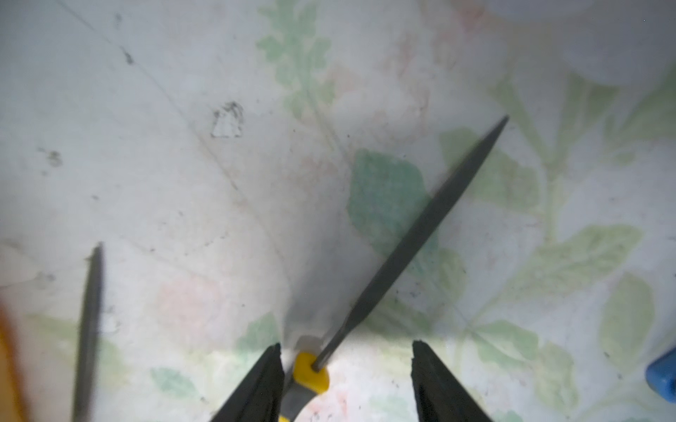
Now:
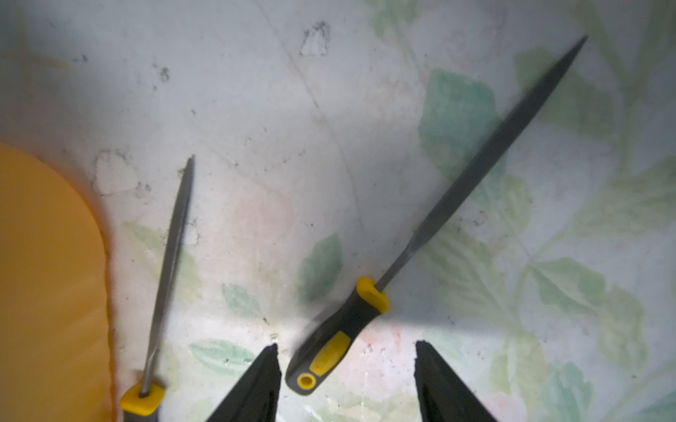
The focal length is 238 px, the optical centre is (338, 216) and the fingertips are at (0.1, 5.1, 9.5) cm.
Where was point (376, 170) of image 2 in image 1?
[307, 249]
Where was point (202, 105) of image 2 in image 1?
[104, 190]
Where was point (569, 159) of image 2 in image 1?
[498, 231]
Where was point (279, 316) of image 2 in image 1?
[218, 394]
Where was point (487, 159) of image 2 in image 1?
[418, 235]
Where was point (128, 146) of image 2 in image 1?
[20, 235]
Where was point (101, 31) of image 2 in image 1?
out of view
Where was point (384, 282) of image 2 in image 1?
[323, 359]
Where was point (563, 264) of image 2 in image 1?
[498, 326]
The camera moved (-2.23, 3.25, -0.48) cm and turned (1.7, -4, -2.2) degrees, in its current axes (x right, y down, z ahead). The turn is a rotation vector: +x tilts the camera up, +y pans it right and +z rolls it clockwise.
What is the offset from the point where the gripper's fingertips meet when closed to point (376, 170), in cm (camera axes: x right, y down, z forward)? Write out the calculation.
Match in image 1: (307, 249)
Lens distortion: small
With the camera's turn undone = (307, 249) rotated by (-1.7, 4, 2.2) degrees = (322, 255)
Shift in y = 255 - 170 = 85 px
Pixels from centre = 255 - 216 = 39 px
Depth = (focal length * move down - pixels from centre * move ahead) / shift = (238 * 3.25 - 39 * (-0.48)) / 85 = (773.5 - (-18.72)) / 85 = 792.22 / 85 = 9.3 cm
Right of the camera = (x - centre x) * depth / focal length = (376 - 338) * 9.3 / 238 = 1.5 cm
Down from the camera = (y - centre y) * depth / focal length = (170 - 216) * 9.3 / 238 = -1.8 cm
From the fingertips = (right, down, depth) - fingertips = (1.5, -1.8, 9.3) - (0.1, 5.1, 9.5) = (1.4, -6.9, -0.2) cm
Between the fingers? no
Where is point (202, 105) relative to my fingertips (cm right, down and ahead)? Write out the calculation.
Match in image 1: (104, 190)
Lens distortion: small
With the camera's turn undone = (104, 190) rotated by (-1.7, 4, 2.2) degrees = (136, 190)
Shift in y = 190 - 105 = 85 px
Pixels from centre = 190 - 216 = -26 px
Depth = (focal length * move down - pixels from centre * move ahead) / shift = (238 * 3.25 - (-26) * (-0.48)) / 85 = (773.5 - 12.48) / 85 = 761.02 / 85 = 9.0 cm
Right of the camera ~ -5.1 cm
Down from the camera ~ -3.9 cm
From the fingertips = (right, down, depth) - fingertips = (-5.1, -3.9, 9.0) - (0.1, 5.1, 9.5) = (-5.2, -9.0, -0.5) cm
Between the fingers? no
